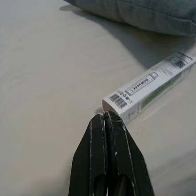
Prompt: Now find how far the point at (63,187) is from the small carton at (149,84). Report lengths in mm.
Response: The real-world distance between the small carton at (149,84) and the point at (63,187) is approximately 161 millimeters.

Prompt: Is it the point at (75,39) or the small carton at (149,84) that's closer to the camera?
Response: Looking at the point at (75,39) and the small carton at (149,84), the camera sits closer to the small carton at (149,84).

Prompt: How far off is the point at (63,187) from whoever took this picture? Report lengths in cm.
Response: From where the picture was taken, the point at (63,187) is about 20.9 centimeters away.

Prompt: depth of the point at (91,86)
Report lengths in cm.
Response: The distance from the camera to the point at (91,86) is 28.3 centimeters.

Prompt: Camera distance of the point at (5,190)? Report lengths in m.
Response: The distance between the lens and the point at (5,190) is 0.215 meters.

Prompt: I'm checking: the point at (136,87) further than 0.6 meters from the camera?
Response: No.

